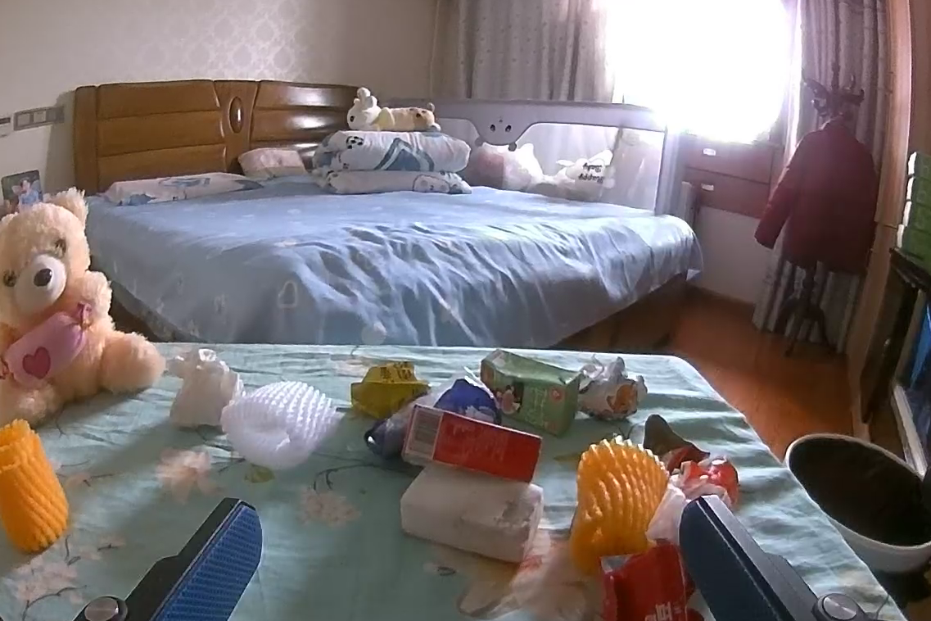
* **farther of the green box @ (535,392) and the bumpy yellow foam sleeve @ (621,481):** the green box
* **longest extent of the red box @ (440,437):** 0.094 m
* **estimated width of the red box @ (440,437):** 0.036 m
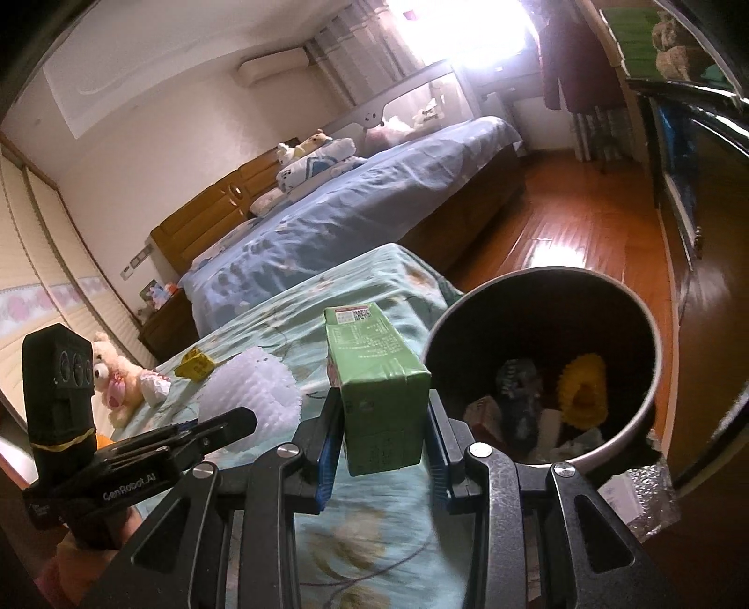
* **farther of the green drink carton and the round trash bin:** the round trash bin
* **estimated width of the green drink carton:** 0.031 m
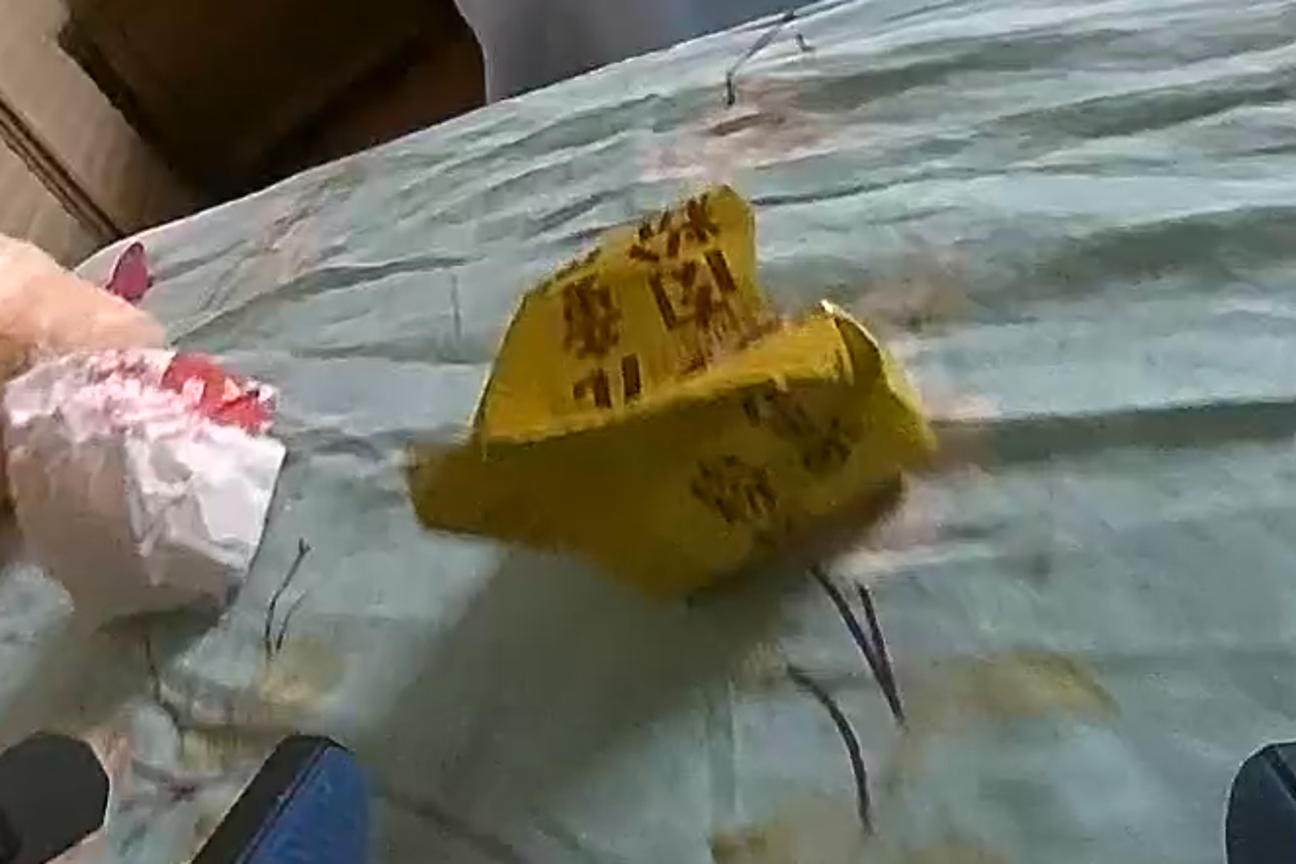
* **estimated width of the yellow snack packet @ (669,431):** 0.056 m
